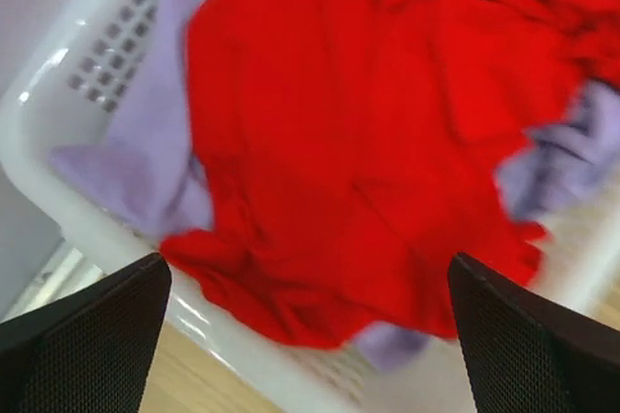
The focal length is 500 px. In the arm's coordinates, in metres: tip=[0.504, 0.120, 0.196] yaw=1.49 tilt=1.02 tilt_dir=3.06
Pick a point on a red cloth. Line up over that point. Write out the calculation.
Red cloth: at (384, 42)
Where the gripper would land: (312, 270)
Gap right in the image ≈ 0.034 m
Gap up in the image ≈ 0.103 m
Image right, in the arm's axes = (cos(yaw), sin(yaw)) = (cos(1.49), sin(1.49)) = (0.081, 0.997)
Image up, in the arm's axes = (-sin(yaw), cos(yaw)) = (-0.997, 0.081)
Move = gap right × image right + gap up × image up = 0.034 × (0.081, 0.997) + 0.103 × (-0.997, 0.081) = (-0.100, 0.042) m
Goal = tip + move = (0.504, 0.120) + (-0.100, 0.042) = (0.404, 0.162) m
Length of the move = √((-0.100)² + 0.042²) = 0.108 m
Lined up to begin with (within 0.02 m)? 0.108 ≥ 0.02, so no
